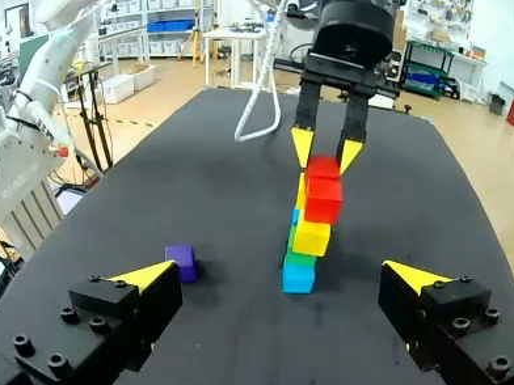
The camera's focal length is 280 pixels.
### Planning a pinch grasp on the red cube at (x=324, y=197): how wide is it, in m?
0.03

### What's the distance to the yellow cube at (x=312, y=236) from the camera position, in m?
0.24

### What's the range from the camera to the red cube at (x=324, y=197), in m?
0.24

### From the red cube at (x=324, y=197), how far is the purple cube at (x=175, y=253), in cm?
17

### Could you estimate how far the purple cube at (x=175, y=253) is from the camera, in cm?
27

